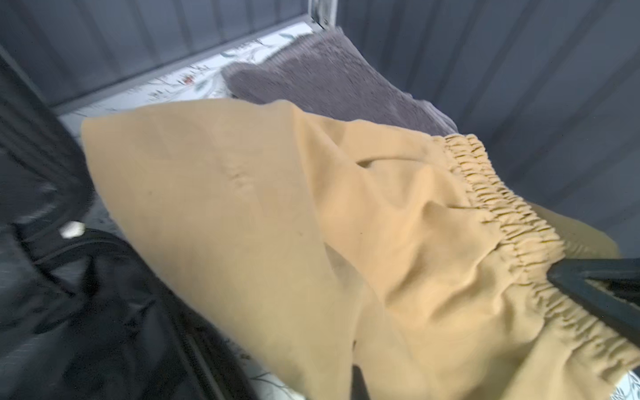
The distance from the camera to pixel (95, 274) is 26.1 cm.
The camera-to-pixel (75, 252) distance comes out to 23.9 cm.
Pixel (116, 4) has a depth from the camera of 41.3 cm.
